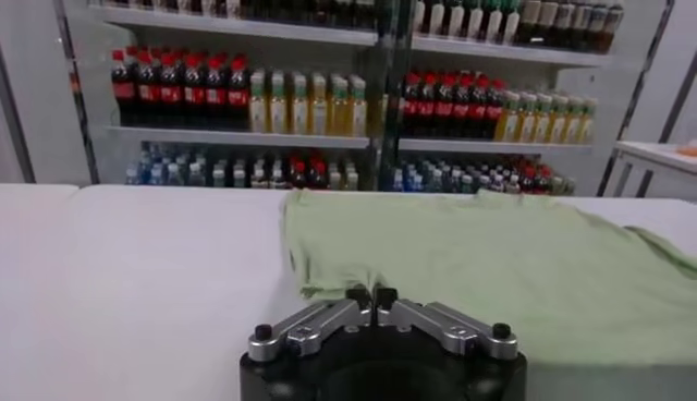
| distant one of the surface at (591, 152), the surface at (691, 195) | surface at (691, 195) |
| foreground pick, the surface at (435, 183) vs the surface at (73, 385) | surface at (73, 385) |
| the surface at (292, 68) distance from lens (m) | 1.5 |
| foreground pick, the surface at (435, 137) vs the surface at (533, 73) | surface at (435, 137) |
| the surface at (435, 137) / the surface at (292, 68) distance (m) | 0.7 |
